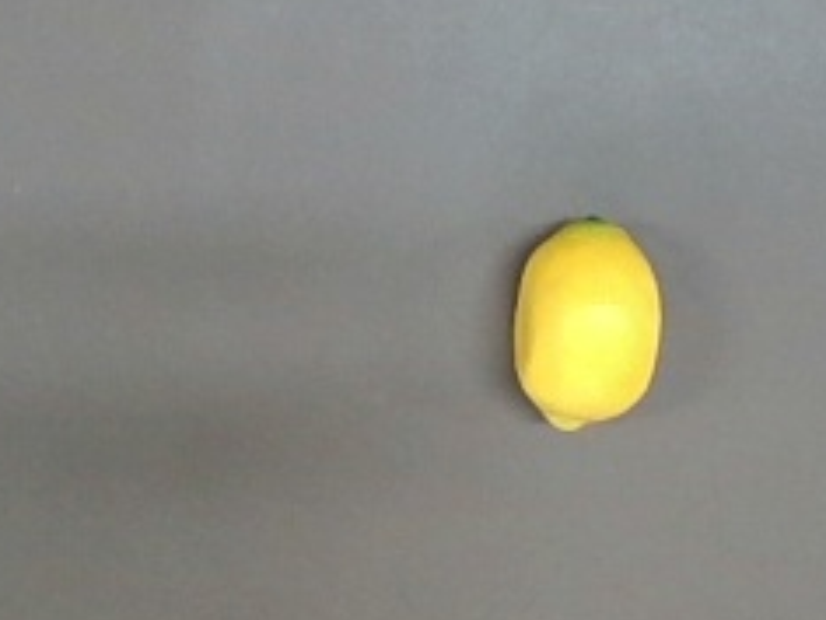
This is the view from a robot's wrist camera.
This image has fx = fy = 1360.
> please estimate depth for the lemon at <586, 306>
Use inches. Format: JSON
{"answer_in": 22.2}
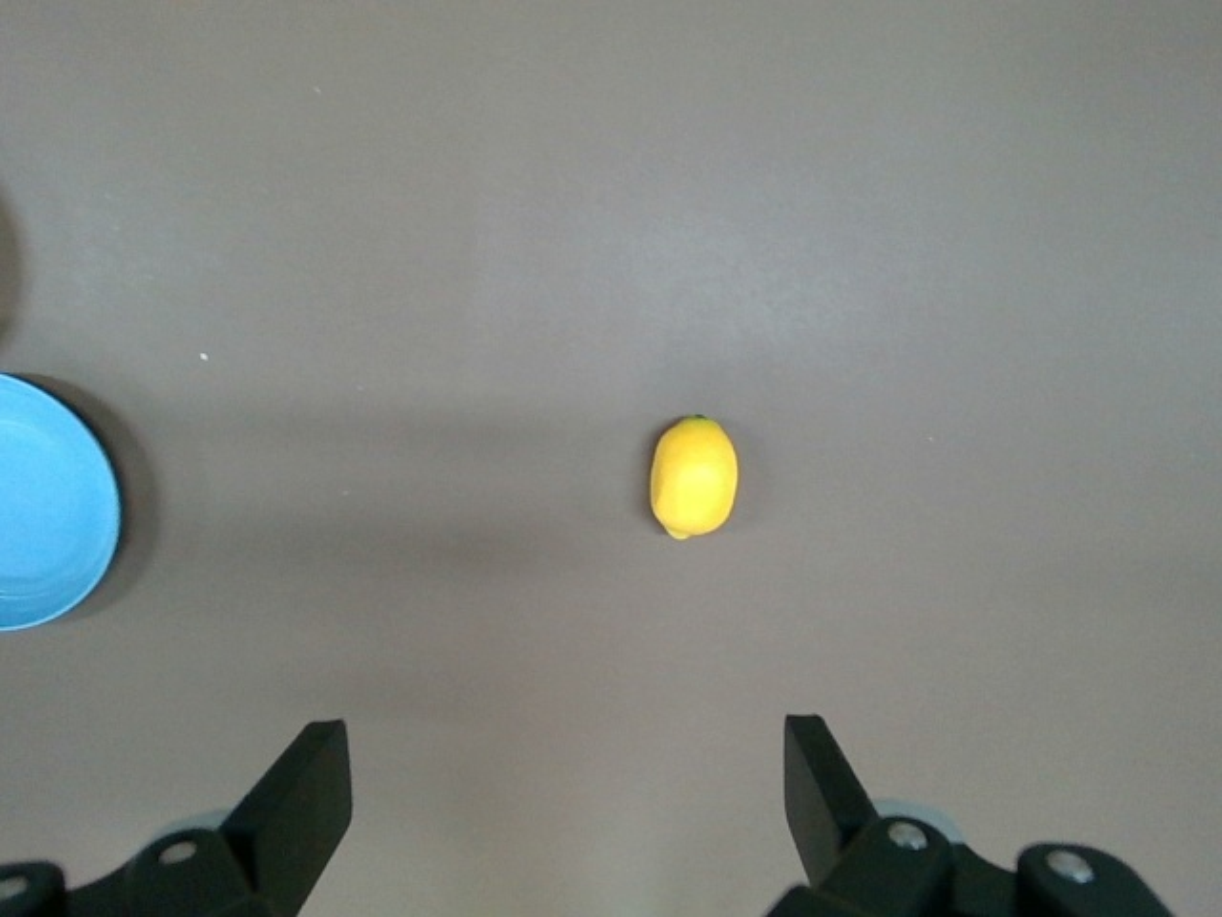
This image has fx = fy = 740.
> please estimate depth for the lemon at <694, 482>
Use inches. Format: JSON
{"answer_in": 20.5}
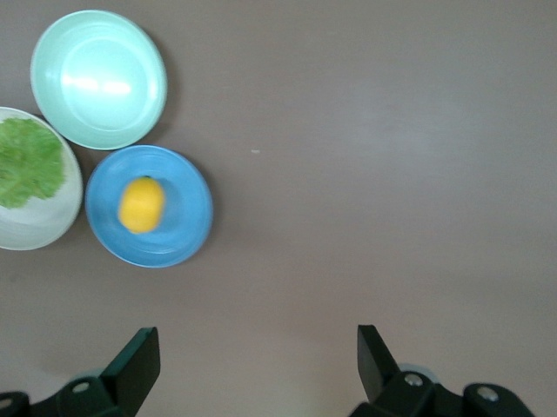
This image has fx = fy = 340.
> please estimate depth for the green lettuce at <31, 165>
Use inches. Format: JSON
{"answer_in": 20.7}
